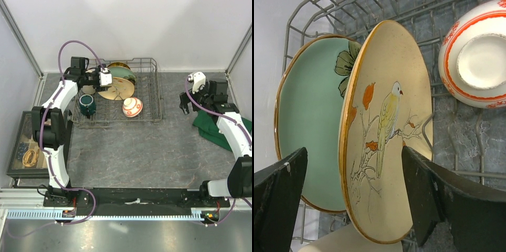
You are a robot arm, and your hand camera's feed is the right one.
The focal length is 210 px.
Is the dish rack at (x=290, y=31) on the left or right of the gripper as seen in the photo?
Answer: Left.
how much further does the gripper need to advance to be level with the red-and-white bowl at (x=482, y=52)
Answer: Approx. 9.2 cm.
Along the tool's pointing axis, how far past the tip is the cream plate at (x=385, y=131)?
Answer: Approx. 4.6 cm.
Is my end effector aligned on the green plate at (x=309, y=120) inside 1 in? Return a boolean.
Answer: False
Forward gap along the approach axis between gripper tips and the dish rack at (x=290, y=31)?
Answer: Approx. 30.3 cm.
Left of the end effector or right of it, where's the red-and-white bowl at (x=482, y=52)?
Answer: Right.
